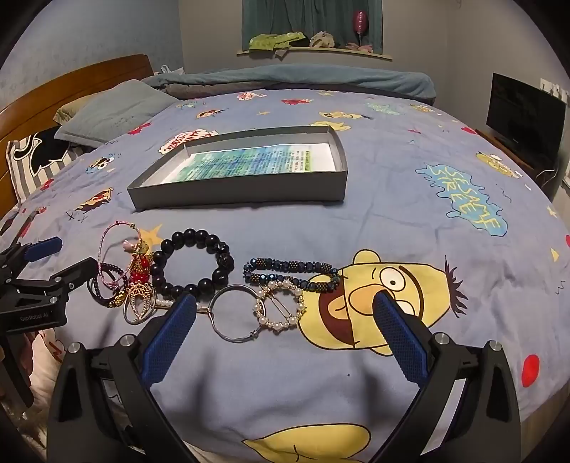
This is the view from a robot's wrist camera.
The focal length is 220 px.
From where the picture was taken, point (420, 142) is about 39.0 cm away.
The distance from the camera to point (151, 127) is 66.1 cm.
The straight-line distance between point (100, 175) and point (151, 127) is 35.1 cm.
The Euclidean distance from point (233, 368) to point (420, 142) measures 52.4 cm.
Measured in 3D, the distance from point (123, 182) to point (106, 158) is 28.6 cm.
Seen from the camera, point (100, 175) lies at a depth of 41.8 cm.
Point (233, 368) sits 13.4 cm from the camera.
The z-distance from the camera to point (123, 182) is 36.7 cm.
